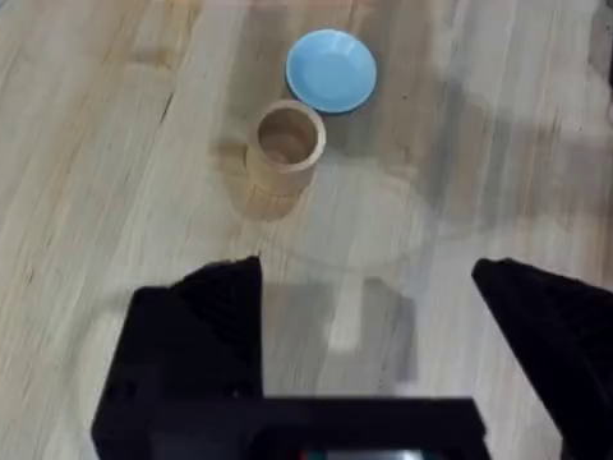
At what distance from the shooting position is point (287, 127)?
0.367 meters

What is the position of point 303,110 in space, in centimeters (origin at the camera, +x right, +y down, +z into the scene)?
(-0.3, -8.8, 34.5)

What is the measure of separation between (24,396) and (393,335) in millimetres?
284

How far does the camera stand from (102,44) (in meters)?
0.393

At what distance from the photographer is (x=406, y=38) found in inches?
17.31

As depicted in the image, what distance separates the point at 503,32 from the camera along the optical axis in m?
0.458

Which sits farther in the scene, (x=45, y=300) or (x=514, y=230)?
(x=514, y=230)

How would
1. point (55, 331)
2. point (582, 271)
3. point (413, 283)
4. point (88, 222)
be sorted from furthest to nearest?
point (582, 271)
point (413, 283)
point (88, 222)
point (55, 331)

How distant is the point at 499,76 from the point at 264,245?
0.270 metres

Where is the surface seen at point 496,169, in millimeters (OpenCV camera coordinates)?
(164, -53, 425)

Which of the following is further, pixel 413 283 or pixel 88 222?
pixel 413 283

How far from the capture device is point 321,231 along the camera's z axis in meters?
0.387

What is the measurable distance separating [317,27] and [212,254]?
229 mm

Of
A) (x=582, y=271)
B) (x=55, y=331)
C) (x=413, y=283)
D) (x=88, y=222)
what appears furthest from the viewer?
(x=582, y=271)

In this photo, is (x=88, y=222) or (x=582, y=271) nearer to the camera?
(x=88, y=222)

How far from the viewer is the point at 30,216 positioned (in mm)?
352

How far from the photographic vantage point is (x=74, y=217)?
0.357 metres

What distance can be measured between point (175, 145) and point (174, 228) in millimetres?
72

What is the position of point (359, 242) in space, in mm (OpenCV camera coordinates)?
(43, 10, 390)

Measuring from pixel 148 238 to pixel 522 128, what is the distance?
0.342 meters

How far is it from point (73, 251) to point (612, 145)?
1.567ft

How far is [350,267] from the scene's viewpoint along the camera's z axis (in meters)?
0.384

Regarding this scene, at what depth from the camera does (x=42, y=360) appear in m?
0.331
